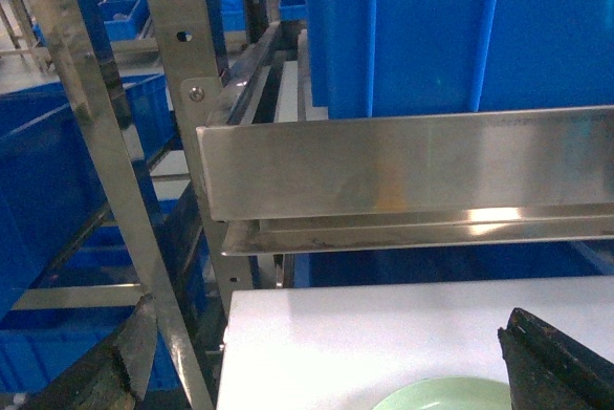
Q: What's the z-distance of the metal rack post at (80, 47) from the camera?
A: Roughly 13 inches.
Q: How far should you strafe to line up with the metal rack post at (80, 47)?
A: 7 inches left.
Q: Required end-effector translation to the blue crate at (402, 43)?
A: 2 inches right / 2 inches up / 8 inches forward.
